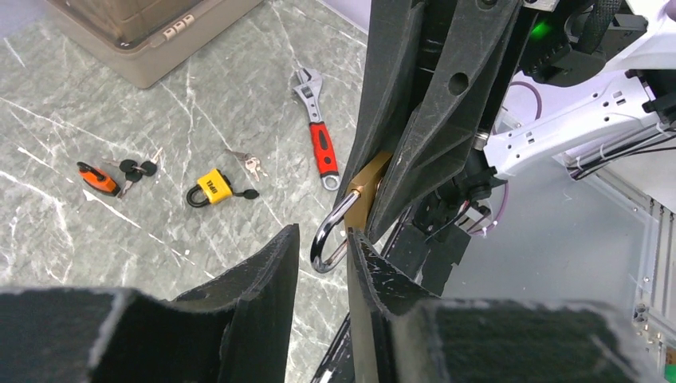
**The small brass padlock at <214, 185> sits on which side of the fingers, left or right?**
Left, judging by the image.

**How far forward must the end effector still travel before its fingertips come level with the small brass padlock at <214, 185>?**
Something like 10.2 inches.

